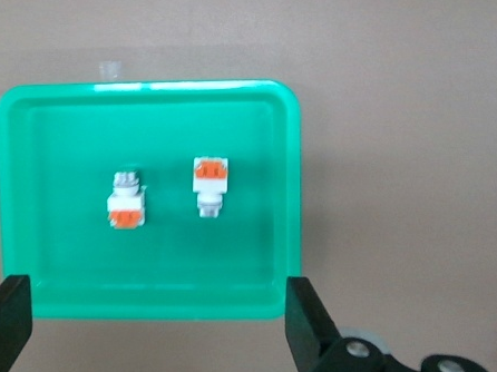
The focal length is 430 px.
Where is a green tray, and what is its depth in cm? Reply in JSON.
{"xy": [187, 267], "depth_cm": 50.5}
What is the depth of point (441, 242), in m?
0.486
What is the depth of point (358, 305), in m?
0.497
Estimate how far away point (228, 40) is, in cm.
48.3
